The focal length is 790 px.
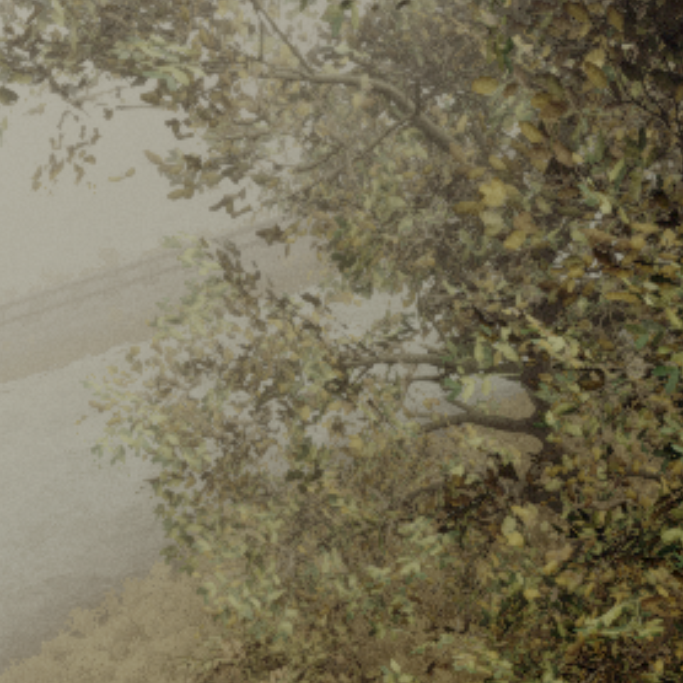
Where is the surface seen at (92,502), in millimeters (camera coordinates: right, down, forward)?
(-5962, 4085, 19800)

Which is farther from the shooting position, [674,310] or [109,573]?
[109,573]

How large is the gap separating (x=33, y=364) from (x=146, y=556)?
39.9 ft

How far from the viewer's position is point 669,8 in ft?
15.7

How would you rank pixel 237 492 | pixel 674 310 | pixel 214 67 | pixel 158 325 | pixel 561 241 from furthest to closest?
pixel 237 492
pixel 158 325
pixel 214 67
pixel 561 241
pixel 674 310

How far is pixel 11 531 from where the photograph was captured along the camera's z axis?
1975cm

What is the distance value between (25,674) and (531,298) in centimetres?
1132

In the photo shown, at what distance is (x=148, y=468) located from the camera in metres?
20.4

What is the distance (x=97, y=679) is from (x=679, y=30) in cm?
1394

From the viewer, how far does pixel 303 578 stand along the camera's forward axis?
12432 mm

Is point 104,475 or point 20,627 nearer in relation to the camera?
point 20,627

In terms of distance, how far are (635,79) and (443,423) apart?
6191mm

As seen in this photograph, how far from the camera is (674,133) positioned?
5.28 meters

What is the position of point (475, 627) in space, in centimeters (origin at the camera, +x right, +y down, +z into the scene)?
(172, 366, 944)

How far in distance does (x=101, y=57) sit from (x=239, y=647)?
7020 millimetres

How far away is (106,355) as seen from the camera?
27.1m

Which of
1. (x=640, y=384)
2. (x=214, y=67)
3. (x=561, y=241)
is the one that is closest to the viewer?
(x=640, y=384)

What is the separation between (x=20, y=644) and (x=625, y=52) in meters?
15.6

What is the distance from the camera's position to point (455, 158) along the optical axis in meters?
7.21

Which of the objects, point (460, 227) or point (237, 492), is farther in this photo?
point (237, 492)
